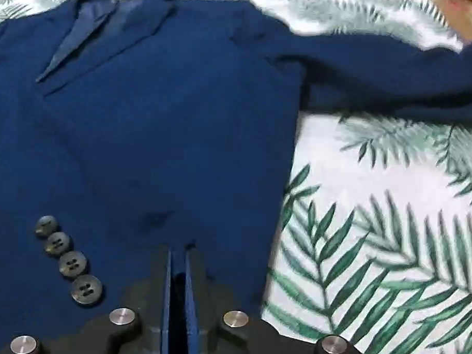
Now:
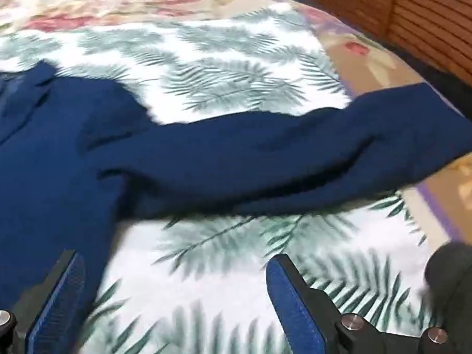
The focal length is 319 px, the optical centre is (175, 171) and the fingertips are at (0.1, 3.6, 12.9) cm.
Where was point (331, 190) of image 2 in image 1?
[470, 111]
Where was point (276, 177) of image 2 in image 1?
[428, 89]
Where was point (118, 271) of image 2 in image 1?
[305, 156]
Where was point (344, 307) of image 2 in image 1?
out of view
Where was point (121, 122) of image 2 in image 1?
[273, 28]
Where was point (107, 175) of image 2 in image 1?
[281, 62]
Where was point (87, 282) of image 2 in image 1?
[276, 165]
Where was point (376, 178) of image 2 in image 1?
out of view
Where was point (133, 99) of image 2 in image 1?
[272, 16]
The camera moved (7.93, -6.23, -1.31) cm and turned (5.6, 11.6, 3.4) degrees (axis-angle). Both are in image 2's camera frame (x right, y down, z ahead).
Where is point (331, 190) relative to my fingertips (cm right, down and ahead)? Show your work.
In image 1: (470, 111)
Lens distortion: too large to triangulate
Estimated depth ≈ 25.1 cm
Right of the camera ≈ 13.5 cm
Down from the camera ≈ 1.6 cm
Offset = (right, down, depth) - fingertips = (13.5, 1.6, 25.1) - (0.1, 3.6, 12.9) = (13.4, -2.0, 12.2) cm
Would closing now pinch that exact spot? no
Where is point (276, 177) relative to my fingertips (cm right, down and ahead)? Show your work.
In image 1: (428, 89)
Lens distortion: too large to triangulate
Estimated depth ≈ 24.9 cm
Right of the camera ≈ 8.2 cm
Down from the camera ≈ 0.4 cm
Offset = (right, down, depth) - fingertips = (8.2, 0.4, 24.9) - (0.1, 3.6, 12.9) = (8.1, -3.2, 12.0) cm
Would closing now pinch that exact spot? no
